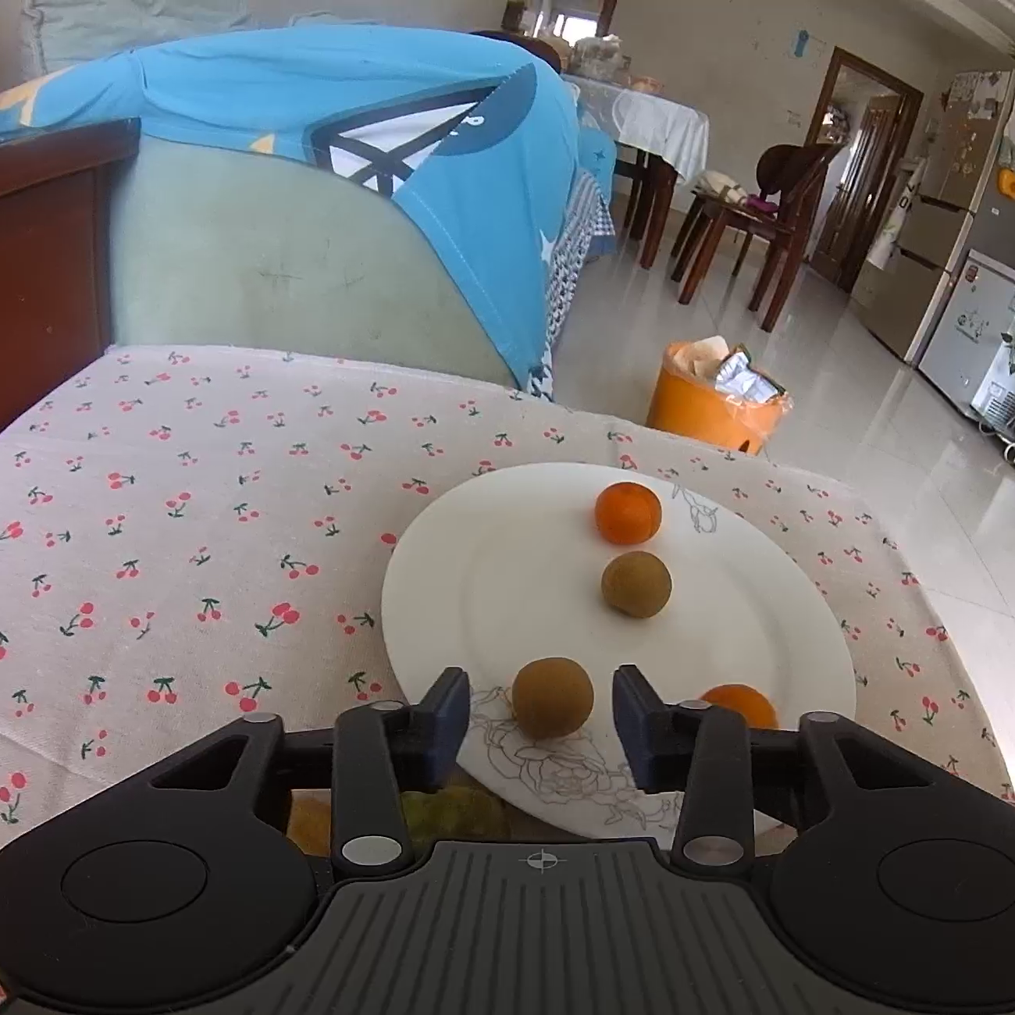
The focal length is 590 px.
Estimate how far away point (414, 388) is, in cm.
35.0
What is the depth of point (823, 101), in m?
3.181
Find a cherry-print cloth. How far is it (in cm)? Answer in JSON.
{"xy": [154, 500], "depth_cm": 23.0}
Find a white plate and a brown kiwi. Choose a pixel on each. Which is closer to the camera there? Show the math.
White plate: pixel (466, 563), depth ≈ 24.3 cm
Brown kiwi: pixel (552, 697), depth ≈ 17.9 cm
Comparison: 17.9 < 24.3
Closer: brown kiwi
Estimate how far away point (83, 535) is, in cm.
20.1
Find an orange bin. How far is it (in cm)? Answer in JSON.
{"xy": [716, 399], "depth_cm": 71.5}
